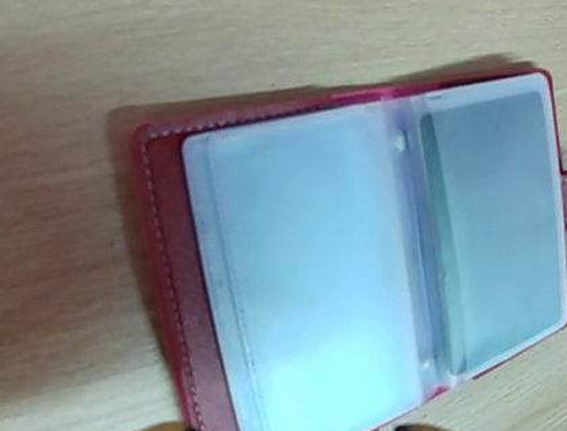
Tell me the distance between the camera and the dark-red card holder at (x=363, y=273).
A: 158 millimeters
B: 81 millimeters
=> A
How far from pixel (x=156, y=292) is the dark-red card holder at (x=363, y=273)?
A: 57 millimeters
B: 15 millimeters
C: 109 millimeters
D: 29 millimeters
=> A
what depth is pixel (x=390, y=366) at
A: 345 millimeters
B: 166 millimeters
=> B
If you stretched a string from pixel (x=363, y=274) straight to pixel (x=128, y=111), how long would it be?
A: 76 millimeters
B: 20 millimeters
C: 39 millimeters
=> A
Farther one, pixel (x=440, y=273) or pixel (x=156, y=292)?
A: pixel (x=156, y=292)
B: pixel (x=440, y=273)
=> B
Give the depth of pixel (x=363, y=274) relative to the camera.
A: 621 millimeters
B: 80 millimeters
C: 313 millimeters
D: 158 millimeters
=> D
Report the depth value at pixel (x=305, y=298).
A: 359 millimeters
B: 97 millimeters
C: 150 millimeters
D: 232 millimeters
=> C
